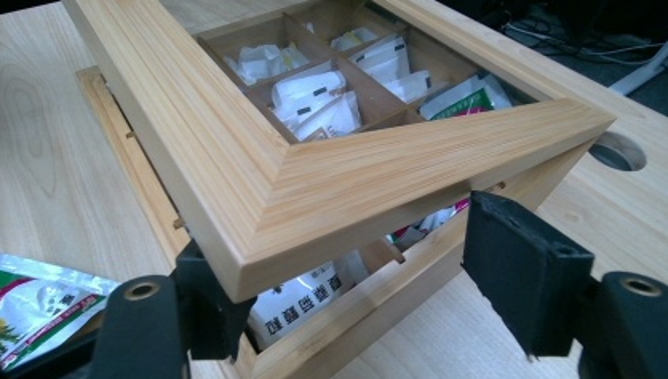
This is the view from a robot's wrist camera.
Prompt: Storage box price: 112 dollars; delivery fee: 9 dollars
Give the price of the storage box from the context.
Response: The storage box costs 112 dollars.

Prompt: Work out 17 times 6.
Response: It's 102.

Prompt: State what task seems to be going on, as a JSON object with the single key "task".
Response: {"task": "opening or closing the lid of a wooden box"}

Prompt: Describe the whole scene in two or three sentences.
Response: A wooden box with a framed lid sits on a light wood-grain desk, with small packets in its divided compartments. Dark gripper fingers reach in from the bottom of the view, and a green and white packet lies on the desk at the left. Some cables are visible in the background at the upper right.

Prompt: Judging from the image, how far is the lid at pixel column 261, row 191 from the packet at pixel column 37, row 306, in m? Format: JSON
Response: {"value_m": 0.205}

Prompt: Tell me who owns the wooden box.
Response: Can't tell from the photo.

